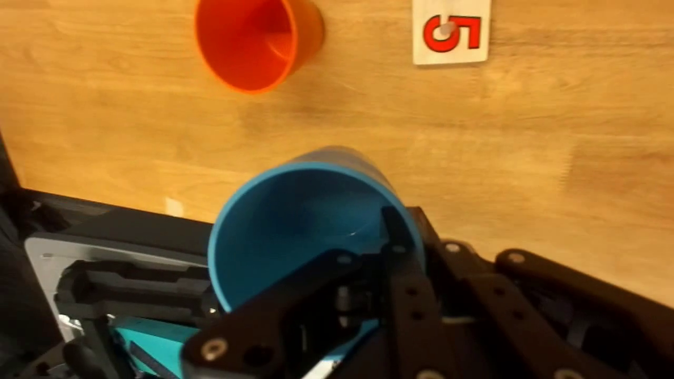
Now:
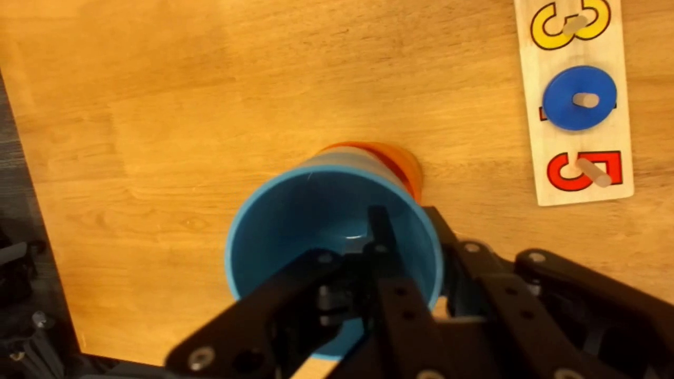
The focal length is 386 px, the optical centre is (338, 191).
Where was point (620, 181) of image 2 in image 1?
[477, 45]
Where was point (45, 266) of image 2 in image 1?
out of view
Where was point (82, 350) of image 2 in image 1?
[22, 186]
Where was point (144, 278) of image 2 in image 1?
[75, 117]
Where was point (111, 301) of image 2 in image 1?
[46, 138]
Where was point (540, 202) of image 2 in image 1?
[415, 60]
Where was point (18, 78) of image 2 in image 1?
out of view
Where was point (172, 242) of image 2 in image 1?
[100, 82]
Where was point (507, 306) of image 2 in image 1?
on the gripper
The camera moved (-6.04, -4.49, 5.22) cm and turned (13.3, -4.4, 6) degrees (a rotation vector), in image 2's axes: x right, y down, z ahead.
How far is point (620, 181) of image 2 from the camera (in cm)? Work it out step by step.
Same point in image 1: (477, 45)
Lens distortion: small
Without the rotation = (477, 45) rotated by (-13.3, 4.4, -6) degrees = (491, 123)
Shift in x = 491 - 620 = -129 px
Pixels from centre = 491 - 338 = 153 px
Depth = (focal length * move right - pixels from centre * move ahead) / shift = (386 * (-6.04) - 153 * 5.22) / (-129) = (-2331.44 - 798.66) / (-129) = -3130.1 / (-129) = 24.3 cm
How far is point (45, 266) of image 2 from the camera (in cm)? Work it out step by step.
Same point in image 1: out of view, so can't triangulate
Depth by eye ≈ 172.3 cm
